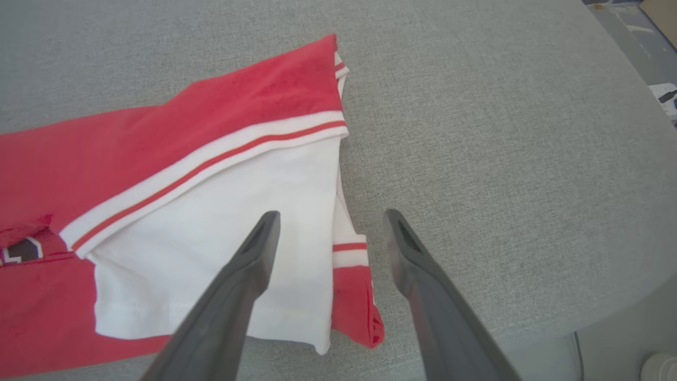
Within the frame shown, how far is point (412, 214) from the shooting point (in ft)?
0.537

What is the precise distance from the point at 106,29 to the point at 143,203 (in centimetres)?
17.1

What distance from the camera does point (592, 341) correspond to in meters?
0.157

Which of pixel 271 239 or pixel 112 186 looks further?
pixel 112 186

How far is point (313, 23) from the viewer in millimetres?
198

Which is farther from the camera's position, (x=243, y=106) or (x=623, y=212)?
(x=623, y=212)

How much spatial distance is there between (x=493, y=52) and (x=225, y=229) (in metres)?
0.235

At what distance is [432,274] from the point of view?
75 mm

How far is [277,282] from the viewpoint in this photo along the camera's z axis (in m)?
0.141

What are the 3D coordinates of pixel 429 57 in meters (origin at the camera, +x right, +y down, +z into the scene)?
(0.068, -0.116, 0.193)

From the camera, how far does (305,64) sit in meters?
0.147

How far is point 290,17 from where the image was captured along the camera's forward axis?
0.199 metres

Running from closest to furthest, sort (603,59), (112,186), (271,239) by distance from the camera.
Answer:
(271,239)
(112,186)
(603,59)

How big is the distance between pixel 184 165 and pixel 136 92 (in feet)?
0.308

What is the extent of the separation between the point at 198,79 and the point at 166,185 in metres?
0.092

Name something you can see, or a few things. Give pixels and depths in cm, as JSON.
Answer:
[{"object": "desk", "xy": [502, 159], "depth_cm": 17.4}, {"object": "white sleeve", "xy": [222, 233], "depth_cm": 14.3}]

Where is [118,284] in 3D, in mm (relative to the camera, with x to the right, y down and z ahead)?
(-112, 38, 127)

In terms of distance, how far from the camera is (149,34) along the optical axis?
0.190m
